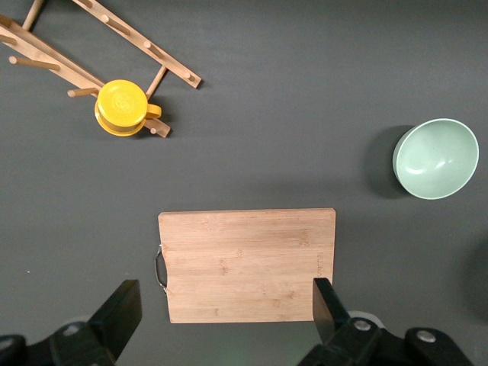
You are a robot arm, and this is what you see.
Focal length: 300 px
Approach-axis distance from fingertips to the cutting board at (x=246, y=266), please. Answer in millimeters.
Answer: 402
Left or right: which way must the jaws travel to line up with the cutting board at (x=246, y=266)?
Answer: right
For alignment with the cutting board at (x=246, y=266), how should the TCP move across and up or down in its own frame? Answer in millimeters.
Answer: right: 10, down: 130
